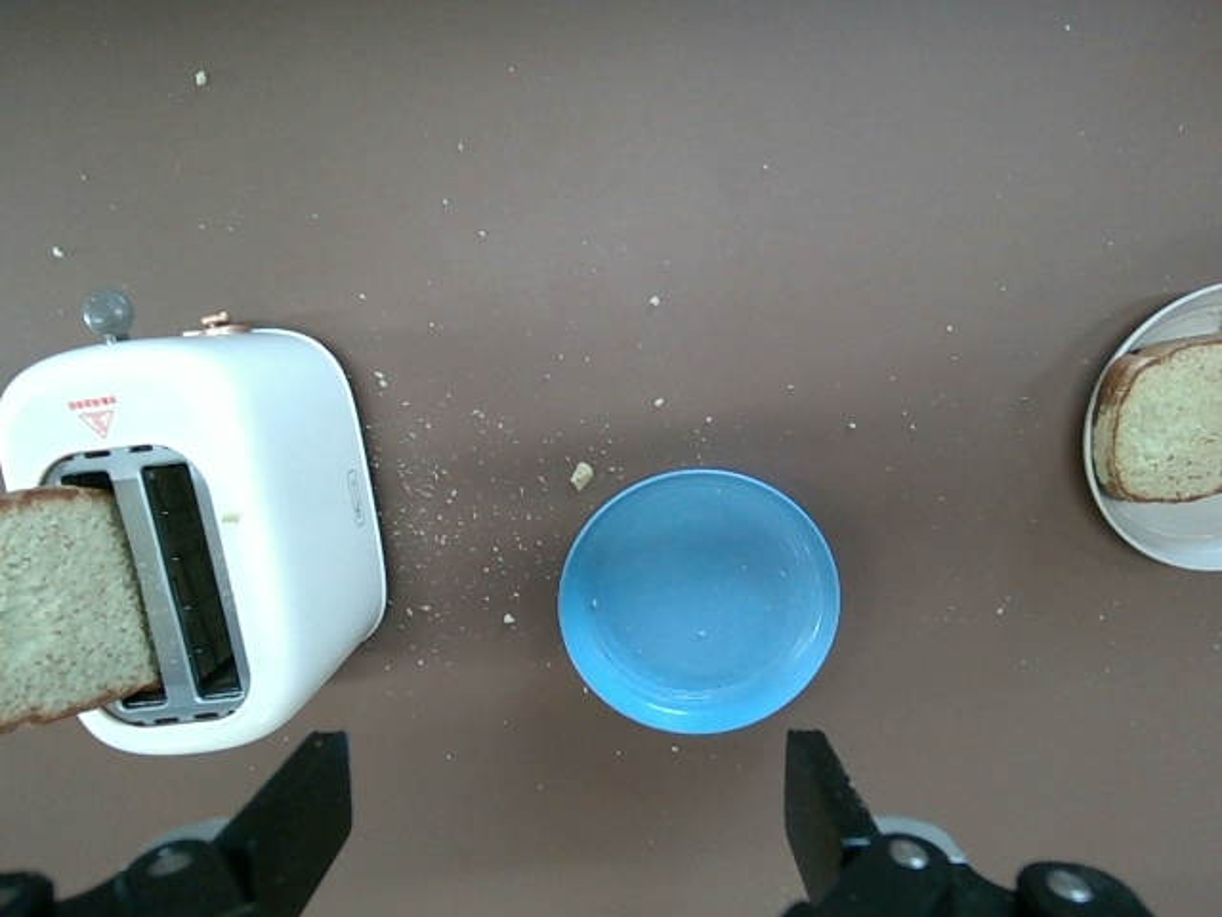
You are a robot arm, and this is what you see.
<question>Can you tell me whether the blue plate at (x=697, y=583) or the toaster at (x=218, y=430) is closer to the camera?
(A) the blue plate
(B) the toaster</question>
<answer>(B) the toaster</answer>
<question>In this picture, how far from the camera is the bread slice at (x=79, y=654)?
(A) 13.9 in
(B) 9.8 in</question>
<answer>(A) 13.9 in</answer>
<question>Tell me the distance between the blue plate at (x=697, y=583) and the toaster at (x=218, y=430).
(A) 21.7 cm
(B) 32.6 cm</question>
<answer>(B) 32.6 cm</answer>
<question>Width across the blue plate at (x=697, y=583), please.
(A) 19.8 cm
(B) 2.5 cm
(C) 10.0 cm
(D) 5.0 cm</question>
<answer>(A) 19.8 cm</answer>
